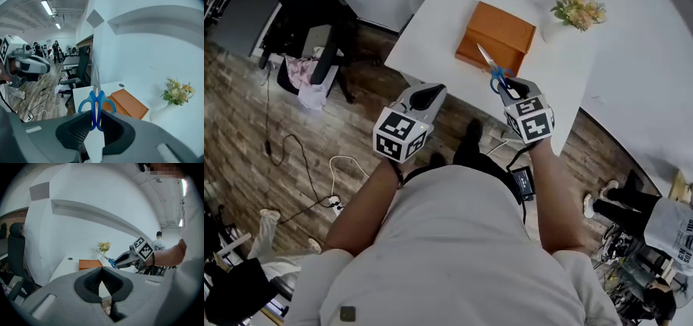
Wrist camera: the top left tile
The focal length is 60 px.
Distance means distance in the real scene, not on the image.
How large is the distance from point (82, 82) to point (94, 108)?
1034 mm

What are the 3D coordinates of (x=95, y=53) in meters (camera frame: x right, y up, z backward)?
(-0.099, 0.474, -0.940)

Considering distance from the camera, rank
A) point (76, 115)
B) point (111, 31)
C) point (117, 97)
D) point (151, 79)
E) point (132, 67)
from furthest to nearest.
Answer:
point (111, 31) → point (132, 67) → point (151, 79) → point (117, 97) → point (76, 115)

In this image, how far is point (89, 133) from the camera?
23.2 cm

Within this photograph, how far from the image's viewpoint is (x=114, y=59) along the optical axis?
0.84 meters

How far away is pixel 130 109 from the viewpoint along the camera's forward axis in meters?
0.32

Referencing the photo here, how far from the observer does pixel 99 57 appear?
0.84 metres

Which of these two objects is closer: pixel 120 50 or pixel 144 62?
pixel 144 62

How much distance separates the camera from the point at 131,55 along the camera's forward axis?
1.917 feet

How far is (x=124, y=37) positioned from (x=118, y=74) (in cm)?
48.5

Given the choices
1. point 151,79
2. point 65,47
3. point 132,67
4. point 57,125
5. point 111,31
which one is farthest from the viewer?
point 65,47

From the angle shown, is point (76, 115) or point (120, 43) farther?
point (120, 43)

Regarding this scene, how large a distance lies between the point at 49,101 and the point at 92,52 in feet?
4.99

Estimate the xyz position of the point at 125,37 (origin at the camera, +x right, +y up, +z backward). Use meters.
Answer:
(0.288, 0.531, -0.585)

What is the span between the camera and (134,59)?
561 millimetres

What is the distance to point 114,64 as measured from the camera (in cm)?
86.1

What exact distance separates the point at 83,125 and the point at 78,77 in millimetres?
1315

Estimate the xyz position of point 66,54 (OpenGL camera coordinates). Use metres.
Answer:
(-3.240, 2.540, -4.636)

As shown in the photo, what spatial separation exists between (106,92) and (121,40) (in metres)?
0.68

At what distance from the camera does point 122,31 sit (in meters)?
0.59

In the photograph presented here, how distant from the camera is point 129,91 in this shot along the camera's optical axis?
59.6cm

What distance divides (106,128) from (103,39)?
0.88 metres

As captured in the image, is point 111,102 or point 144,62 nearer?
point 111,102
